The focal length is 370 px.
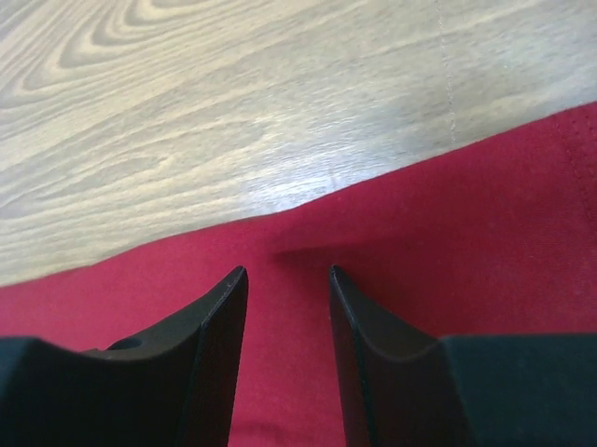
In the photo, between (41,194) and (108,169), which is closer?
(108,169)

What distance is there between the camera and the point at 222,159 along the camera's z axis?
0.174 metres

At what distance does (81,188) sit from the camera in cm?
23.1

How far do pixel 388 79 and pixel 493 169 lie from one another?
49mm

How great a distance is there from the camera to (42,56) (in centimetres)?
22.7

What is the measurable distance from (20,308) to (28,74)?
0.179 m

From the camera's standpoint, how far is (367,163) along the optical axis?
14.2 cm

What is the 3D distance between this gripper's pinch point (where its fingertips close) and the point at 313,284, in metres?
0.014

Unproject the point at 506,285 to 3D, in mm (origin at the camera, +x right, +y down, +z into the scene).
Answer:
(67, 20, 119)

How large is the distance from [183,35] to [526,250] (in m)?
0.171

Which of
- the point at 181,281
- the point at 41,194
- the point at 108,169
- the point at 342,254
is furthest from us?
the point at 41,194

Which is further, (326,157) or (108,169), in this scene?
(108,169)

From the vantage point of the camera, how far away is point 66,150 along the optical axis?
0.232 meters

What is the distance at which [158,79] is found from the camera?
0.608 ft

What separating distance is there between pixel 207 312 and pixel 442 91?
4.12 inches

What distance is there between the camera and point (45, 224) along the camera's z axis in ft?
0.849

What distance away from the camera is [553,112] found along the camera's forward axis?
0.365 ft

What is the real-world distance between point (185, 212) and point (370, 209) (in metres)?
0.102

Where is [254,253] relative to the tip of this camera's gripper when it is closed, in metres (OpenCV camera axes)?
(-0.015, -0.007, 0.018)

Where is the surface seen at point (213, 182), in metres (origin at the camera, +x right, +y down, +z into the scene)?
(-0.043, -0.021, 0.179)

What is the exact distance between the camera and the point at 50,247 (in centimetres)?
26.0

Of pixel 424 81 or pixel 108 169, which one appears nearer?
pixel 424 81

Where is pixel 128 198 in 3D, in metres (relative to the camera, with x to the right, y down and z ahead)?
(-0.100, -0.015, 0.211)

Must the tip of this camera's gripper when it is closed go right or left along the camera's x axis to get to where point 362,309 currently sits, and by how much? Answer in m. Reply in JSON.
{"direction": "right", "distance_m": 0.022}

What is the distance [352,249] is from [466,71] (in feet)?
0.242

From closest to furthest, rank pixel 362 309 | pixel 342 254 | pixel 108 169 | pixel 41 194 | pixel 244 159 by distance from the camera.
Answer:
pixel 362 309 < pixel 342 254 < pixel 244 159 < pixel 108 169 < pixel 41 194

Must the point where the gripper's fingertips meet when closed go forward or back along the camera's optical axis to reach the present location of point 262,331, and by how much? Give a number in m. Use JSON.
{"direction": "forward", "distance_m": 0.024}
